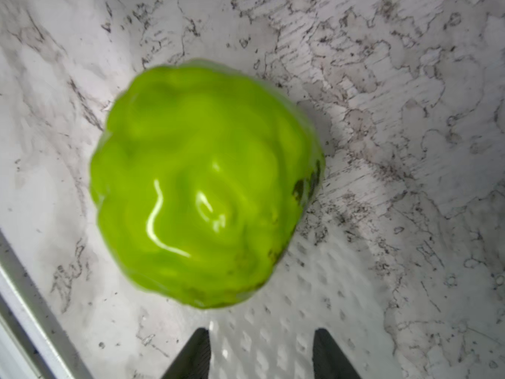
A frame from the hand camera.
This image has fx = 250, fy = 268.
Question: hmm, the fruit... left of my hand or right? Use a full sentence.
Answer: From the hand's current position, the fruit is to the left.

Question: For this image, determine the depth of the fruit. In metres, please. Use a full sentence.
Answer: By my estimate, the fruit is 0.066 m from the camera.

